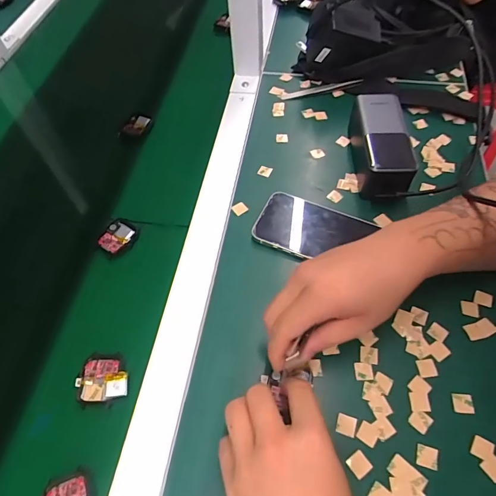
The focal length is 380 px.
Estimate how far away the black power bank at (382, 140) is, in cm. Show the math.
Endpoints: (371, 94), (391, 196)
Real size ≈ 12.4 cm
Apparent size = √((391 − 371)² + (196 − 94)²) = 104 px
Depth = focal length × real size / apparent size = 380 × 12.4 / 104 = 45.3 cm
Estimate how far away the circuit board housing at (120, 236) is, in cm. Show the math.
Endpoints: (130, 222), (107, 253)
Real size ≈ 4.3 cm
Apparent size = √((130 − 107)² + (253 − 222)²) = 39 px
Depth = focal length × real size / apparent size = 380 × 4.3 / 39 = 41.9 cm
